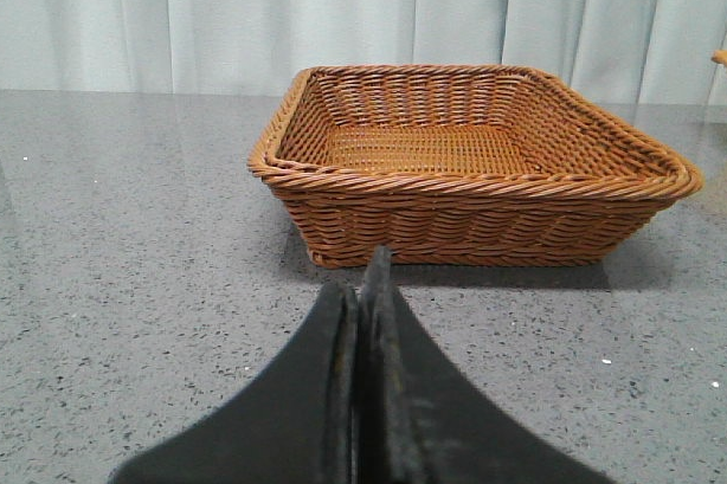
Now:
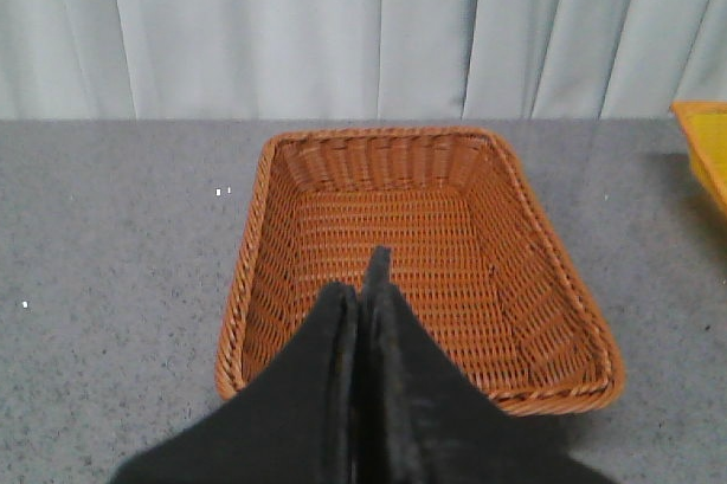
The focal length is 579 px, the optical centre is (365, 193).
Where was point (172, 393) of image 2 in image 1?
[194, 236]
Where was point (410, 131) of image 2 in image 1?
[447, 68]
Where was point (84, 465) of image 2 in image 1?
[92, 276]
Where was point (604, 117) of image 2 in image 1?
[642, 102]
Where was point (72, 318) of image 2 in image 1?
[95, 191]
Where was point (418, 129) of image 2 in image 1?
[456, 66]
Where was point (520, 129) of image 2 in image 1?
hidden
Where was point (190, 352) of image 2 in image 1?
[215, 213]
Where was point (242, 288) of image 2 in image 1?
[276, 124]
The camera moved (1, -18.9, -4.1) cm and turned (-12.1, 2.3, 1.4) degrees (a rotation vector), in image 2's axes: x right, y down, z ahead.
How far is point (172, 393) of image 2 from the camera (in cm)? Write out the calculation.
Same point in image 1: (194, 236)
Lens distortion: small
With the camera's turn undone = (194, 236) rotated by (12.1, -2.3, -1.4) degrees = (167, 117)
Parallax in y = 117 - 393 = -276 px
Pixels from centre = 117 - 193 = -76 px
Depth = (focal length · move down - pixels from centre · move ahead) / parallax = (579 · (-18.9) - (-76) · (-4.1)) / (-276) = (-10943.1 - 311.6) / (-276) = -11254.7 / (-276) = 40.8 cm
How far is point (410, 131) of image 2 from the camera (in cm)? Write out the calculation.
Same point in image 1: (447, 68)
Lens distortion: small
With the camera's turn undone = (447, 68) rotated by (12.1, -2.3, -1.4) degrees = (424, -69)
Parallax in y = -69 - 131 = -200 px
Pixels from centre = -69 - 193 = -262 px
Depth = (focal length · move down - pixels from centre · move ahead) / parallax = (579 · (-18.9) - (-262) · (-4.1)) / (-200) = (-10943.1 - 1074.2) / (-200) = -12017.3 / (-200) = 60.1 cm
